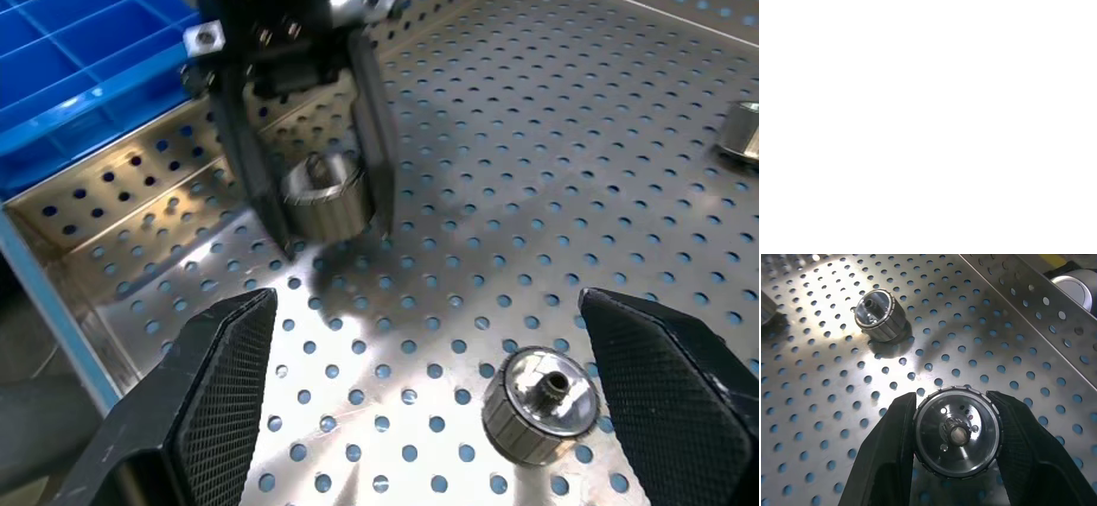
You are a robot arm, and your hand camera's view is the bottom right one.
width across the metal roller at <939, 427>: 3.5 cm.
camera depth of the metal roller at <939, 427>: 9.0 cm.
